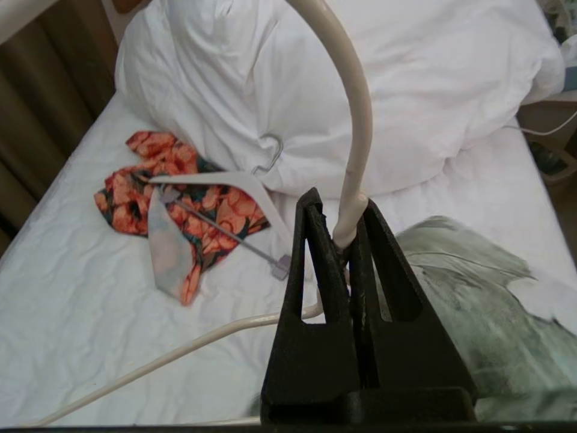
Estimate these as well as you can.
Question: How far back from the lens is the spot at (94, 308) in cm? Roughly is fine. Digits only.
Answer: 75

Question: From where this photo was taken, how far away is the spot at (126, 326) in cm? Roughly is fine. Digits only.
Answer: 72

Question: Can you tell me whether the spot at (118, 347) or the spot at (192, 153) is closer to the camera?
Answer: spot at (118, 347)

Question: Which one is more in the foreground, the spot at (179, 369) or the spot at (86, 198)?
Answer: spot at (179, 369)

Question: distance from camera to the spot at (193, 130) in cm? Roughly is fine. Digits only.
Answer: 91

Question: If I drew a straight line from the spot at (118, 347) to the spot at (192, 153), how long would it be in cm? Roughly is fine. Digits only.
Answer: 44

